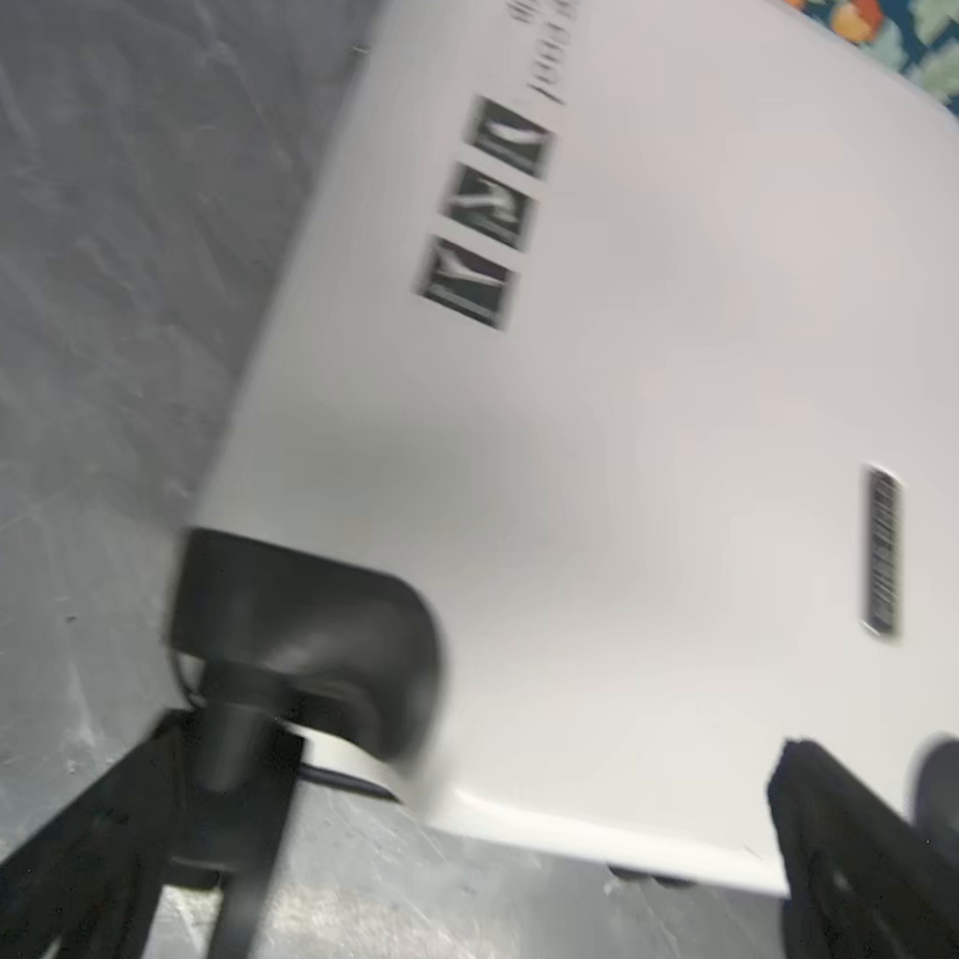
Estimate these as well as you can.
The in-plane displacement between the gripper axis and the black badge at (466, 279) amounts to three millimetres to the left and forty-three millimetres up.
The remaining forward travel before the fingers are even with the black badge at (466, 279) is one hundred eighteen millimetres.
